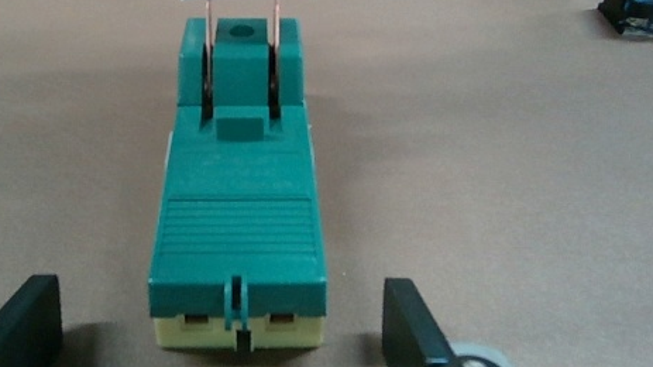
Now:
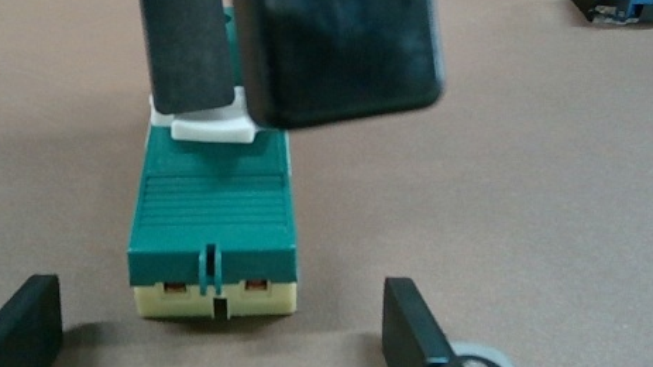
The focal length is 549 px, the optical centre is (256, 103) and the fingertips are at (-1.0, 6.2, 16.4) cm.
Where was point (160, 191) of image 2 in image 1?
[182, 215]
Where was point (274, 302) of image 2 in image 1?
[300, 335]
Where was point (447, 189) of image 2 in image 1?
[468, 203]
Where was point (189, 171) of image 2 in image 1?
[213, 194]
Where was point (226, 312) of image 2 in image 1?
[250, 345]
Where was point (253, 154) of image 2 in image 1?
[280, 176]
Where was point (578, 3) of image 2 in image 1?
[608, 14]
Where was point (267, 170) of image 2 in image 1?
[295, 194]
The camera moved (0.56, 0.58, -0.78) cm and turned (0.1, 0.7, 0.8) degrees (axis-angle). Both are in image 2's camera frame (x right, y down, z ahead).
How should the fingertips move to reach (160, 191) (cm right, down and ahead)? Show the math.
Match in image 1: (182, 215)
Lens distortion: small
Without the rotation = (182, 215) rotated by (-0.1, -0.7, -0.8) degrees = (177, 217)
Parallax in y = 217 - 191 = 26 px
Pixels from centre = 217 - 103 = 114 px
Depth = (focal length · move down - pixels from centre · move ahead) / parallax = (549 · 0.58 - 114 · (-0.78)) / 26 = (318.42 - (-88.92)) / 26 = 407.34 / 26 = 15.7 cm
Right of the camera = (x - centre x) · depth / focal length = (160 - 256) · 15.7 / 549 = -2.7 cm
Down from the camera = (y - centre y) · depth / focal length = (191 - 103) · 15.7 / 549 = 2.5 cm
From the fingertips = (right, down, depth) - fingertips = (-2.7, 2.5, 15.7) - (-1.0, 6.2, 16.4) = (-1.7, -3.7, -0.7) cm
Would the fingertips close on that exact spot? no
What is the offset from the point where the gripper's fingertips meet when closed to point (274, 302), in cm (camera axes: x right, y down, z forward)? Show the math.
Match in image 1: (300, 335)
Lens distortion: small
Without the rotation = (300, 335) rotated by (-0.1, -0.7, -0.8) degrees = (297, 335)
Parallax in y = 335 - 302 = 33 px
Pixels from centre = 335 - 103 = 232 px
Depth = (focal length · move down - pixels from centre · move ahead) / parallax = (549 · 0.58 - 232 · (-0.78)) / 33 = (318.42 - (-180.96)) / 33 = 499.38 / 33 = 15.1 cm
Right of the camera = (x - centre x) · depth / focal length = (274 - 256) · 15.1 / 549 = 0.5 cm
Down from the camera = (y - centre y) · depth / focal length = (302 - 103) · 15.1 / 549 = 5.5 cm
From the fingertips = (right, down, depth) - fingertips = (0.5, 5.5, 15.1) - (-1.0, 6.2, 16.4) = (1.5, -0.7, -1.3) cm
Would the fingertips close on that exact spot? yes
